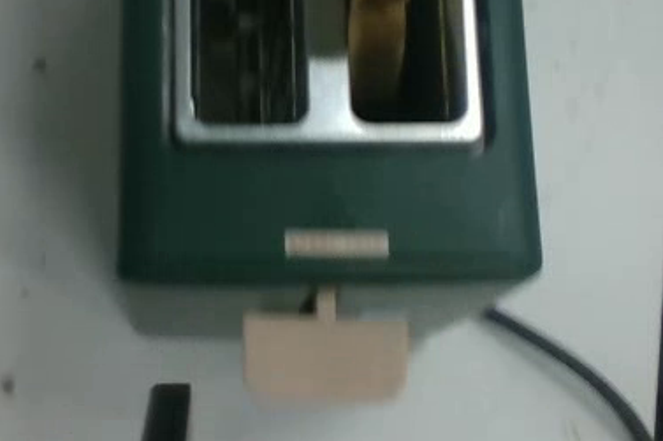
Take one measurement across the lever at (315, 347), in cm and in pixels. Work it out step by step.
Physical span ≈ 5.0 cm
Edge pixels: (245, 347), (410, 347)
Span in the image = 410 - 245 = 165 px
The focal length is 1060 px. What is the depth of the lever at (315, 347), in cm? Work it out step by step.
Depth = focal length * physical span / span in the image = 1060 * 5.0 / 165 = 32.1 cm
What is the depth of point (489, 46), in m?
0.329
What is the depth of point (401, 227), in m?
0.313
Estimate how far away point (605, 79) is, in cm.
49.9
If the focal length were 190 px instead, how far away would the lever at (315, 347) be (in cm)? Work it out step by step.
Depth = focal length * physical span / span in the image = 190 * 5.0 / 165 = 5.8 cm
